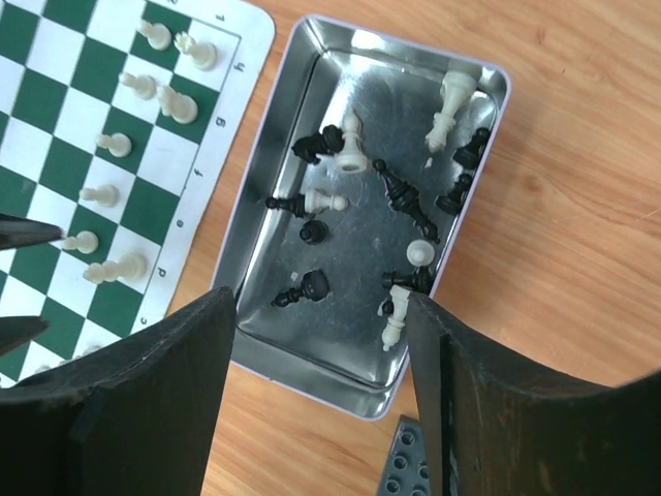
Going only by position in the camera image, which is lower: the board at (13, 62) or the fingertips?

the fingertips

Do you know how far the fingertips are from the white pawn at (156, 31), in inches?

around 9.3 inches

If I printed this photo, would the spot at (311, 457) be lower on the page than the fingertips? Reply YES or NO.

YES

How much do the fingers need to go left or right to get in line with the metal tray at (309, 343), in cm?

left 1.2 centimetres

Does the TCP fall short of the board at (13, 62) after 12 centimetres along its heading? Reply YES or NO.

YES

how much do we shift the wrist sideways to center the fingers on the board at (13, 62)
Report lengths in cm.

left 23.0 centimetres

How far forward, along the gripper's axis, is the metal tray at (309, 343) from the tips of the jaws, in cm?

around 5.2 centimetres

